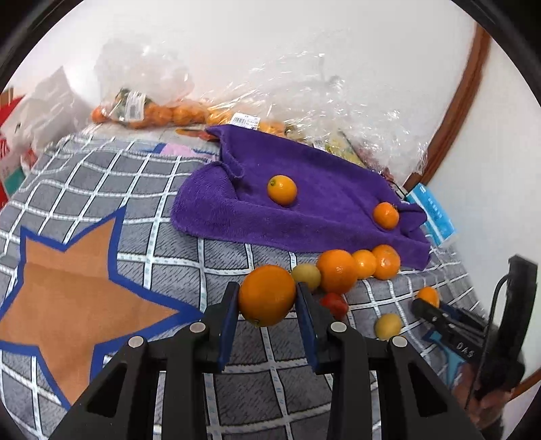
Q1. Depth to the checked bedspread at pixel (101,190), please. Tell me briefly.
A1. It's about 6.5in away.

Q2. What is the depth value of the spot at (196,388)? Tell me briefly.
A2. Estimated at 1.8in.

Q3. How far off is the checked bedspread at pixel (101,190) from the spot at (394,308)? Tell me briefly.
A3. About 13.6in apart.

Q4. What distance is there between the spot at (196,388) and the spot at (143,246)? Tell me briefly.
A4. 4.8in

Q5. From the camera, how far is the spot at (143,246)? Tell me briefly.
A5. Maybe 5.5in.

Q6. If I'm looking through this camera, how far away is the spot at (414,241)? Tell me briefly.
A6. It's about 9.5in away.

